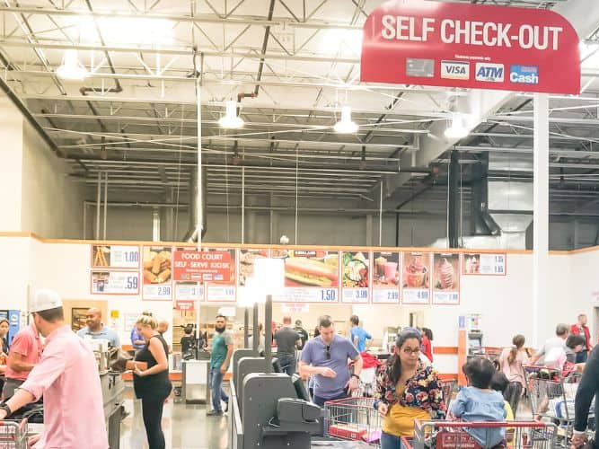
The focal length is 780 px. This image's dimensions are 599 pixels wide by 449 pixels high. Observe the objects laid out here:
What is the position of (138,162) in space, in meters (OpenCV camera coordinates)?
(-4.23, -1.64, 20.40)

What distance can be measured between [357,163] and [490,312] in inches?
231

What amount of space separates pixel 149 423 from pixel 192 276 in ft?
27.4

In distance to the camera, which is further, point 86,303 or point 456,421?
point 86,303

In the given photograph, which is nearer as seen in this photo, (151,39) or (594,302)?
(151,39)

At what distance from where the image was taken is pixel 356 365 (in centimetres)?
816

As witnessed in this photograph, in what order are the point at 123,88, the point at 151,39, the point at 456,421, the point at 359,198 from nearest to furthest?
the point at 456,421, the point at 151,39, the point at 123,88, the point at 359,198

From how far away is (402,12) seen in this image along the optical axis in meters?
6.72

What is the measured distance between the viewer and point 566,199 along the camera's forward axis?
27.3 metres

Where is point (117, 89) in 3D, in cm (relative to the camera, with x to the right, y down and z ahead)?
(-372, -276, 1583)

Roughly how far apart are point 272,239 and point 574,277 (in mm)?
10705

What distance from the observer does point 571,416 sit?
816 centimetres

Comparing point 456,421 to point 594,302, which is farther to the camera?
point 594,302

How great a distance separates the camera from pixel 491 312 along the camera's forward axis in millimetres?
19201

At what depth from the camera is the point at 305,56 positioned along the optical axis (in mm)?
13694

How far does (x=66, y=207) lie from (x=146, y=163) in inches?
113

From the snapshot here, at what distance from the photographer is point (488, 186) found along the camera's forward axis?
21.8m

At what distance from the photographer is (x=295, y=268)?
1885cm

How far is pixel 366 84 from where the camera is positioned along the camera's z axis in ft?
53.0

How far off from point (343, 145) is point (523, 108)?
5.61m

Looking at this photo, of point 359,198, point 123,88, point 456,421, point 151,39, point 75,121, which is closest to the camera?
point 456,421

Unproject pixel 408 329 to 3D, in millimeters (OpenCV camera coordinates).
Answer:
(724, 698, 5215)

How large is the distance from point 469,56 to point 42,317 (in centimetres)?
450
